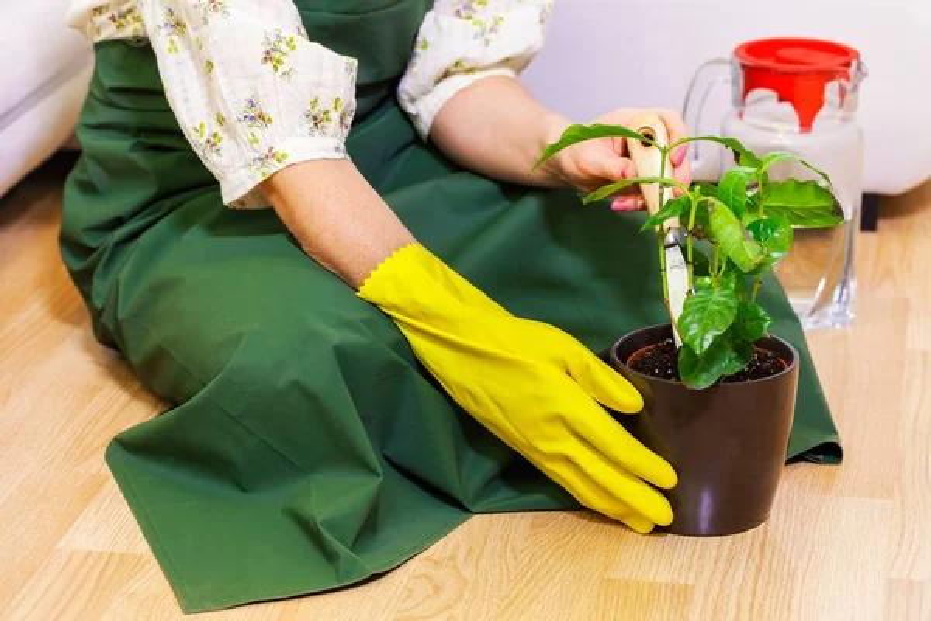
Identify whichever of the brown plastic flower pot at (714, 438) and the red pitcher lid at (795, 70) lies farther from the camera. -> the red pitcher lid
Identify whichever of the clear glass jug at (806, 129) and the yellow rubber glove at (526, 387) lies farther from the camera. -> the clear glass jug
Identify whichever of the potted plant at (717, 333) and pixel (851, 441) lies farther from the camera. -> pixel (851, 441)
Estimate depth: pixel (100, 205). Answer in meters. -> 1.771 m
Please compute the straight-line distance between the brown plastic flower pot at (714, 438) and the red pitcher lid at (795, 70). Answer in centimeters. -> 45.9 cm
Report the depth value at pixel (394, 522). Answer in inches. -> 60.6 in
